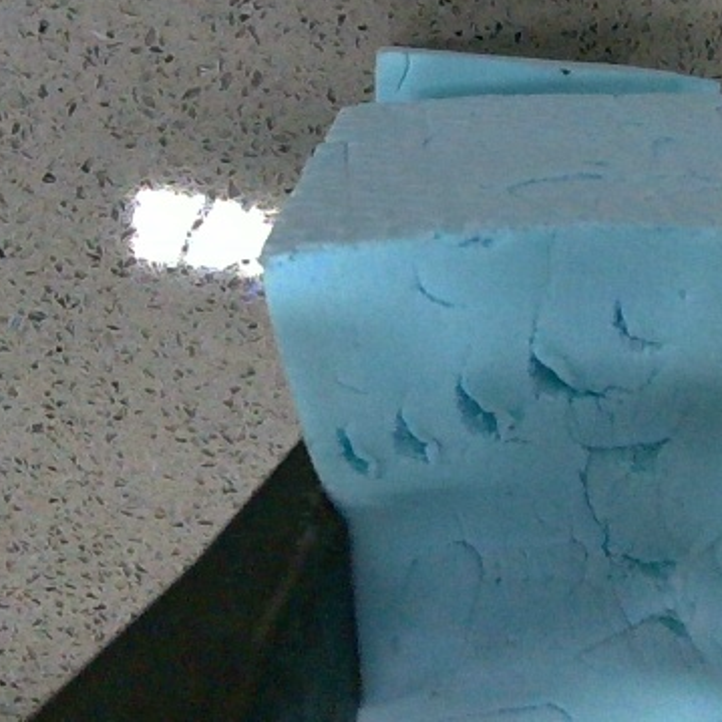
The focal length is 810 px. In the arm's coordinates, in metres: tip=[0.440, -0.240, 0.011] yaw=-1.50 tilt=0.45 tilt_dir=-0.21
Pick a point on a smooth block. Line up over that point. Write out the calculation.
Smooth block: pixel (596, 334)
Where the gripper would land: (562, 396)
Offset right in the picture ≈ -0.005 m (measured parallel to the ground, though from here the point appears right of the landing spot)
Offset up in the picture ≈ 0.014 m
Picture right, in the arm's axes = (cos(yaw), sin(yaw)) = (cos(-1.50), sin(-1.50)) = (0.071, -0.997)
Picture up, in the arm's axes = (-sin(yaw), cos(yaw)) = (0.997, 0.071)
Move = offset right × picture right + offset up × picture up = -0.005 × (0.071, -0.997) + 0.014 × (0.997, 0.071) = (0.014, 0.006) m
New position = tip + move = (0.440, -0.240) + (0.014, 0.006) = (0.454, -0.234) m
Length of the move = √(0.014² + 0.006²) = 0.015 m
Lined up already (within 0.02 m)? 0.015 < 0.02, so yes
